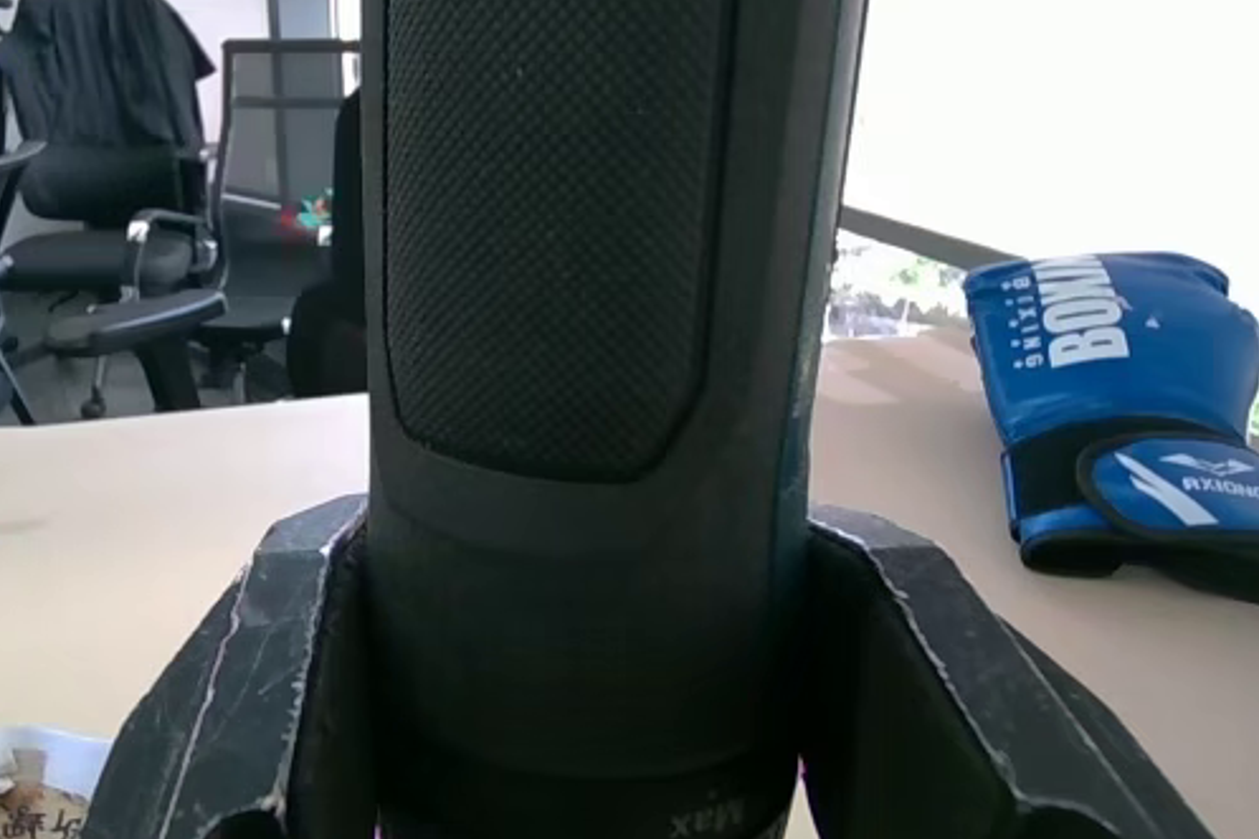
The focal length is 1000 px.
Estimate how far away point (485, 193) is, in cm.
6.2
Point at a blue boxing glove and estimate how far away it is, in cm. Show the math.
Pixel: (1120, 361)
Edge pixels: (1003, 462), (1247, 414)
Size in pixels = sqrt((1247 - 1003)**2 + (462 - 414)**2) = 249 px
Real size ~ 13.7 cm
Depth = focal length * real size / size in pixels = 1000 * 13.7 / 249 = 55.0 cm
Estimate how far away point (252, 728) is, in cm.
6.1
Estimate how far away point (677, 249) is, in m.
0.061
